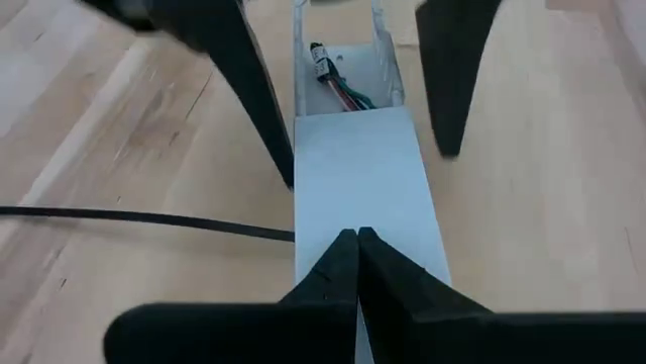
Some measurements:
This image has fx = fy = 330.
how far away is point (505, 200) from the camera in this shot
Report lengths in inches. 6.2
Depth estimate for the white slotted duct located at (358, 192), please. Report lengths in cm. 11.9
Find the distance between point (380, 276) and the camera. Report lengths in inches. 3.0
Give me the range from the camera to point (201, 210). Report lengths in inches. 6.8
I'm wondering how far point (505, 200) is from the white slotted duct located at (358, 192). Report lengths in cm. 8.5
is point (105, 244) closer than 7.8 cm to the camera No
